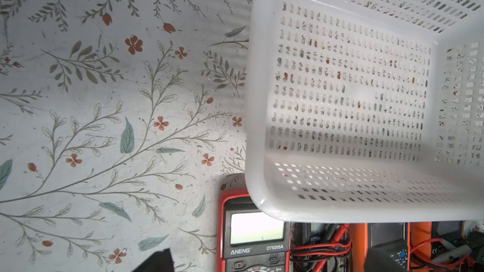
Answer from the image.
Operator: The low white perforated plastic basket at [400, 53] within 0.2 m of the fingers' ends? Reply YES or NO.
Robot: NO
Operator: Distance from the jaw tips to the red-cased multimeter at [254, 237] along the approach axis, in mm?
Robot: Something like 101 mm.
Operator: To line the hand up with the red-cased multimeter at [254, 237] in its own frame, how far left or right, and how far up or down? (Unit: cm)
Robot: The gripper should go 1.2 cm left and 10.5 cm down.
